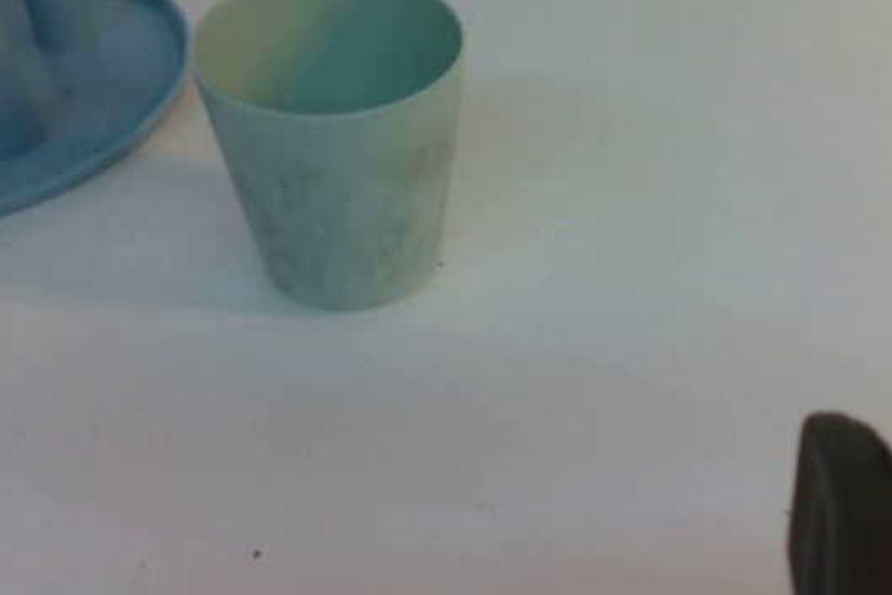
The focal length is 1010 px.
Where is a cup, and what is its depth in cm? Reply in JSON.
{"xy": [336, 138], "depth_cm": 27.2}
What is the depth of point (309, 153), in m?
0.28
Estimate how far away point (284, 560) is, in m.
0.26
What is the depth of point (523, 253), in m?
0.35
